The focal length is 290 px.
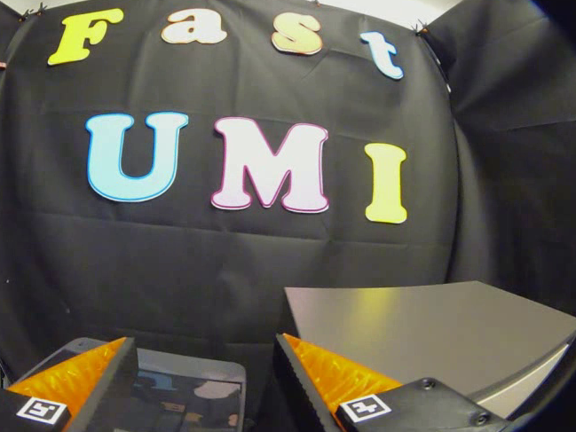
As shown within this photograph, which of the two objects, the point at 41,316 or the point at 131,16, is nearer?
the point at 41,316

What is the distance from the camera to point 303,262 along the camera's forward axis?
88.4 centimetres

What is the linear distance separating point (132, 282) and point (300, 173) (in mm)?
632

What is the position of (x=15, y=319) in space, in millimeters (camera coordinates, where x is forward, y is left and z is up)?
(614, 916, -438)

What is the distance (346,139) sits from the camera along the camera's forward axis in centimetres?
93.5

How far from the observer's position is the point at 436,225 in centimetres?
98.0

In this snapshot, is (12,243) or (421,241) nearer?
(12,243)

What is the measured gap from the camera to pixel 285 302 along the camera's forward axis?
0.39m

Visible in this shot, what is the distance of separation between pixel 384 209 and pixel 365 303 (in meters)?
0.65

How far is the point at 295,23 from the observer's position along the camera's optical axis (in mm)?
900

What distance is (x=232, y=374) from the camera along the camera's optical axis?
43.8 cm

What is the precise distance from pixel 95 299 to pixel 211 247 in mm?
414

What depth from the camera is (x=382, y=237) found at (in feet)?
3.12

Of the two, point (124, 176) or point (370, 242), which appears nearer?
point (124, 176)

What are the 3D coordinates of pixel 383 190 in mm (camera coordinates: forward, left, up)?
(960, -334, 98)

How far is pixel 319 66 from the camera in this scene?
0.92 meters

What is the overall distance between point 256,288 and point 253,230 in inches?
7.96
